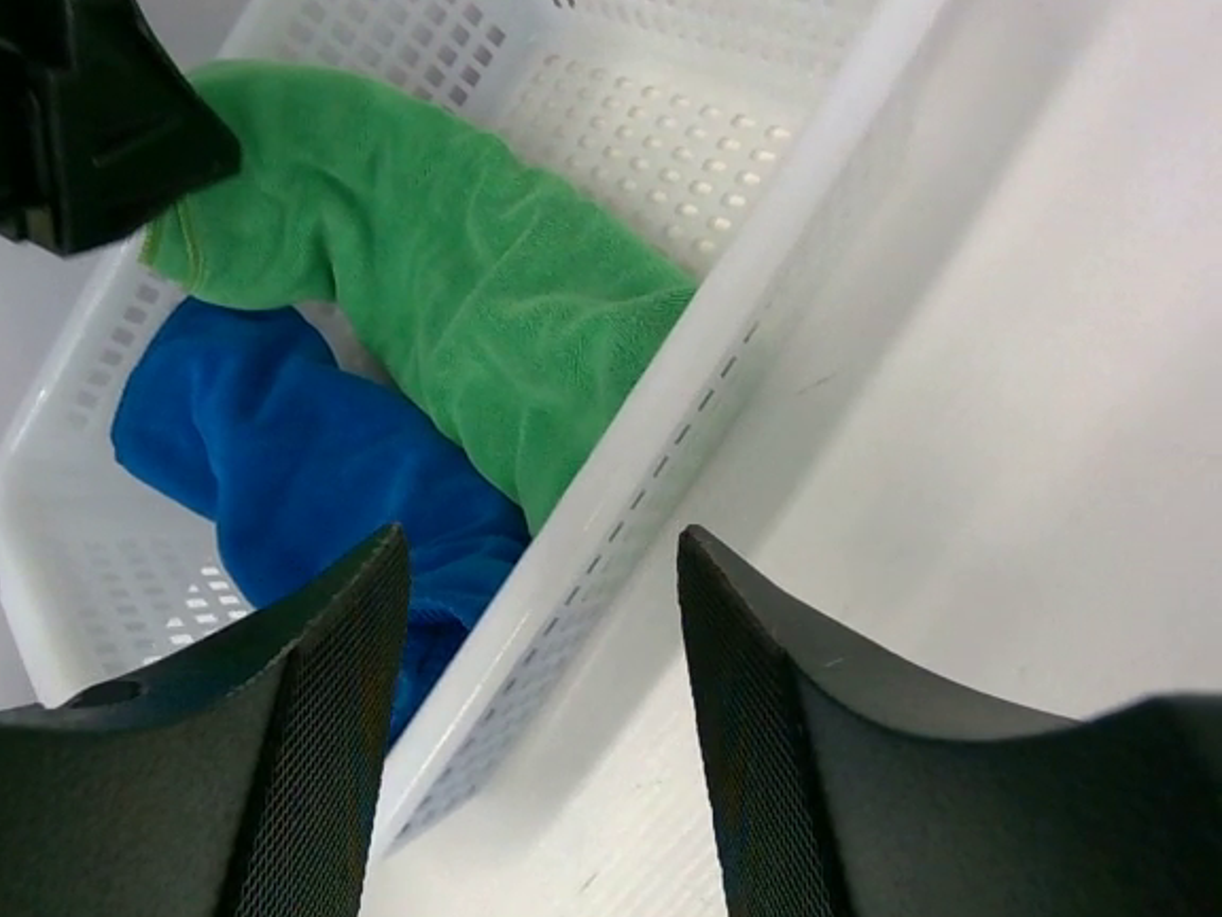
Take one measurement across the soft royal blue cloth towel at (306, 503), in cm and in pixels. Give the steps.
Physical span ≈ 9.5 cm
Opposite edges: (232, 578), (406, 404)
Span in pixels = √((406 − 232)² + (578 − 404)²) = 246 px
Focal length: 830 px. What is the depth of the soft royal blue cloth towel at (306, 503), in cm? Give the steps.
Distance from the camera = focal length × physical span / span in pixels = 830 × 9.5 / 246 = 32.1 cm
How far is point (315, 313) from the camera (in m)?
0.366
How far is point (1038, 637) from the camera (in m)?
0.213
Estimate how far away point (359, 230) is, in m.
0.335
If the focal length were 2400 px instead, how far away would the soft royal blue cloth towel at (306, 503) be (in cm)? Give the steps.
Distance from the camera = focal length × physical span / span in pixels = 2400 × 9.5 / 246 = 92.7 cm
